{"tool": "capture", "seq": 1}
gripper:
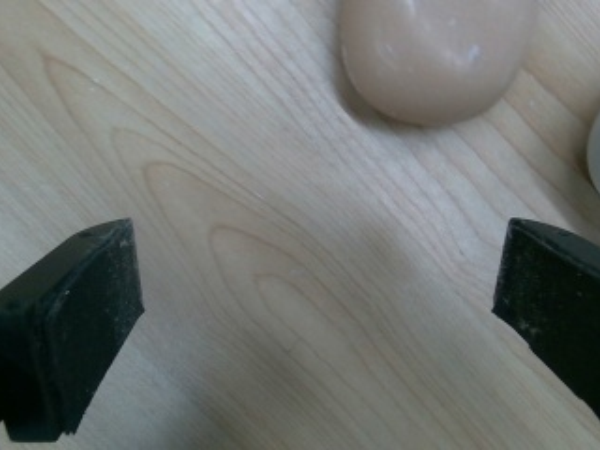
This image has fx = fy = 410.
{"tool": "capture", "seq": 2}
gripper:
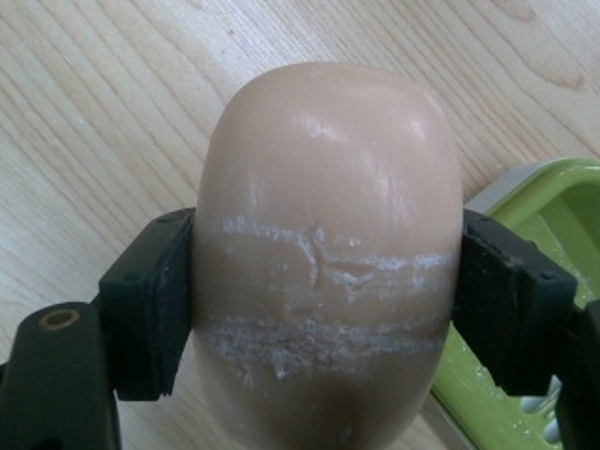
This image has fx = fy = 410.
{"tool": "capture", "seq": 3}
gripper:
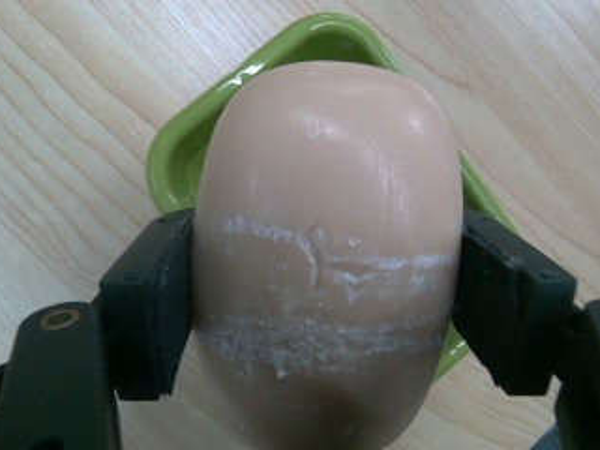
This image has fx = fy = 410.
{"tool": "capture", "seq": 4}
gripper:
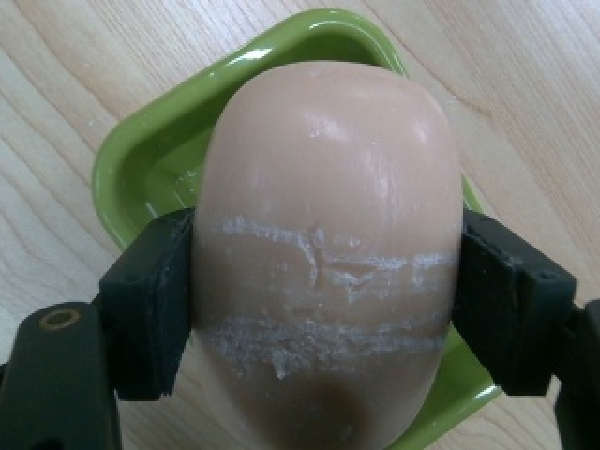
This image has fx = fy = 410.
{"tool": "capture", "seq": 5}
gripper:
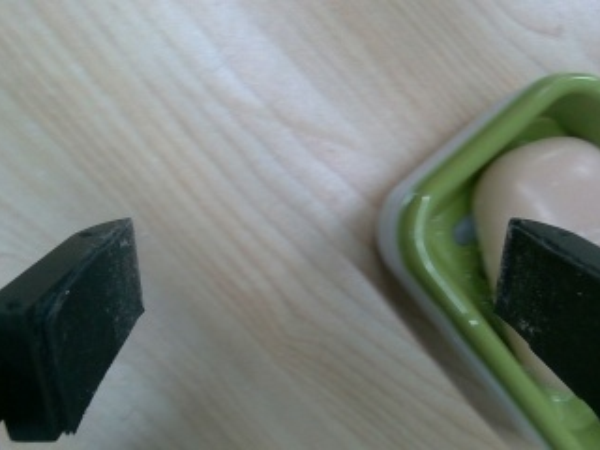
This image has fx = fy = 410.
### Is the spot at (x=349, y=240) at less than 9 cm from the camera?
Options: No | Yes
No

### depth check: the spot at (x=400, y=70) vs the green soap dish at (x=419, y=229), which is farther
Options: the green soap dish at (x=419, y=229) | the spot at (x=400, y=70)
the spot at (x=400, y=70)

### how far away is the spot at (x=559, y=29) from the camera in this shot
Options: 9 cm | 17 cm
17 cm

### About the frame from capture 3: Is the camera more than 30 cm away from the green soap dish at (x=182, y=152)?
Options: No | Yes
No

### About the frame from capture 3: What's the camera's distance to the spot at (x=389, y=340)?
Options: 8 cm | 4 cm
8 cm

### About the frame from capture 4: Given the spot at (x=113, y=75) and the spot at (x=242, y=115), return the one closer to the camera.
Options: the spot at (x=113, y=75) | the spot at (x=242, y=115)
the spot at (x=242, y=115)

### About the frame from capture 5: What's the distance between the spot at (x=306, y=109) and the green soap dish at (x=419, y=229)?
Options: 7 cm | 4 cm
7 cm

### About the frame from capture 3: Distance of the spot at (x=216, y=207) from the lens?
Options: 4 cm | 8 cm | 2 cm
8 cm

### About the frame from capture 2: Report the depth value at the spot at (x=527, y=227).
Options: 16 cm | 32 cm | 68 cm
16 cm

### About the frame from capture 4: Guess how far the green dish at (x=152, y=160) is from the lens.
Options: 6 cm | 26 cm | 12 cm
12 cm

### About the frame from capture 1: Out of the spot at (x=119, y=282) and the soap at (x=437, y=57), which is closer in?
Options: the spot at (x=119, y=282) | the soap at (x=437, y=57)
the spot at (x=119, y=282)

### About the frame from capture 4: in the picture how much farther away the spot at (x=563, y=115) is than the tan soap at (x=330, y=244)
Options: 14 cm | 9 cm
9 cm

